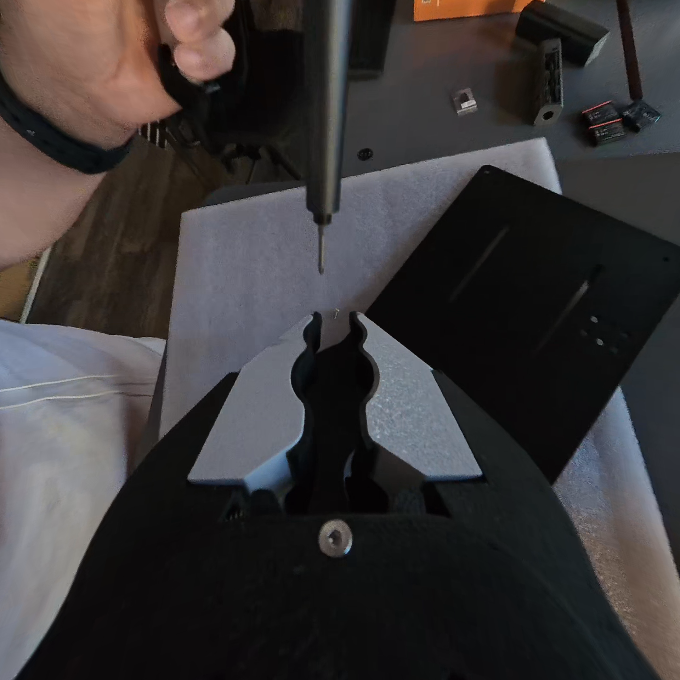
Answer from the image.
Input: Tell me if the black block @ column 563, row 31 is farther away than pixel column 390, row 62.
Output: no
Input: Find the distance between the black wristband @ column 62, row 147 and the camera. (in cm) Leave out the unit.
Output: 16.9
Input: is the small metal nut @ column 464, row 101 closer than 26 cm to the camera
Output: no
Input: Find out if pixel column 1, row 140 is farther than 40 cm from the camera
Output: no
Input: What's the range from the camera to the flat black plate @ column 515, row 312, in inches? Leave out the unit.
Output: 6.5
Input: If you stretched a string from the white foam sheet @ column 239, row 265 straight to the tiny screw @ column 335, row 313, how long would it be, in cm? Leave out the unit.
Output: 8.8
